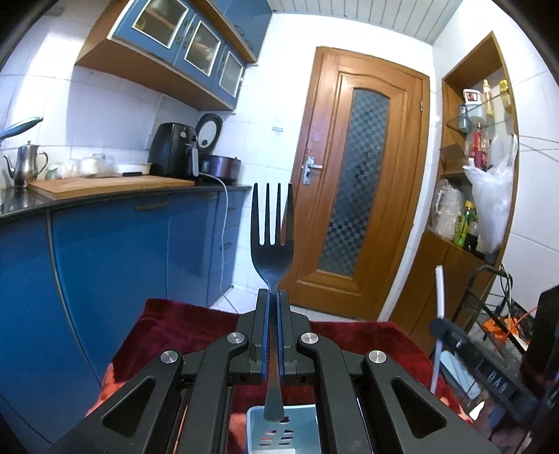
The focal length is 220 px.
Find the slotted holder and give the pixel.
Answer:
[306, 424]

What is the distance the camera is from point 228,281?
1559mm

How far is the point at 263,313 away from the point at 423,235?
136.0cm

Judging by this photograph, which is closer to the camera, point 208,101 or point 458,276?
point 458,276

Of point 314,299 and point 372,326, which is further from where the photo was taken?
point 314,299

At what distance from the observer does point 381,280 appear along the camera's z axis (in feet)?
4.467

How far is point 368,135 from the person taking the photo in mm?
1174

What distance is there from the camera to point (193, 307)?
1.319 ft

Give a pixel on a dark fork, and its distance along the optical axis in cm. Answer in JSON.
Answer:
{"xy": [272, 260], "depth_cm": 12.4}

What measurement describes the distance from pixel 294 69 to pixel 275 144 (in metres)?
0.603

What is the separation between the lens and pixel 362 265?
4.510 ft

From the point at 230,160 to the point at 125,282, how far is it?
0.918 m

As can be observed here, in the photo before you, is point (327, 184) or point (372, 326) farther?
point (327, 184)

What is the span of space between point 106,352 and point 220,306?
36.76 inches

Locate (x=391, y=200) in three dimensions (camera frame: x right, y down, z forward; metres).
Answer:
(0.753, -0.252, 1.238)

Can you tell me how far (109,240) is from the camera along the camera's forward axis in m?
0.475

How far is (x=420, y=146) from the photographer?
1.096 meters

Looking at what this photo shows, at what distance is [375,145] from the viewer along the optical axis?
1.182 m

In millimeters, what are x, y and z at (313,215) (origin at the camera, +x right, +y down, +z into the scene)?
(246, -148, 1365)
